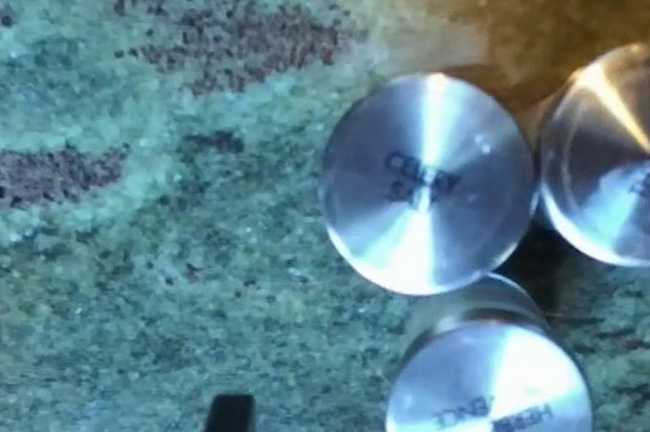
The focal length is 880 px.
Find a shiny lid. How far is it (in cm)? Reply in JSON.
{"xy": [430, 160], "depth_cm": 18.2}
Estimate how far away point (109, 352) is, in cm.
30.0
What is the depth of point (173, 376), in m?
0.30
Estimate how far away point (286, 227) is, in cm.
28.5
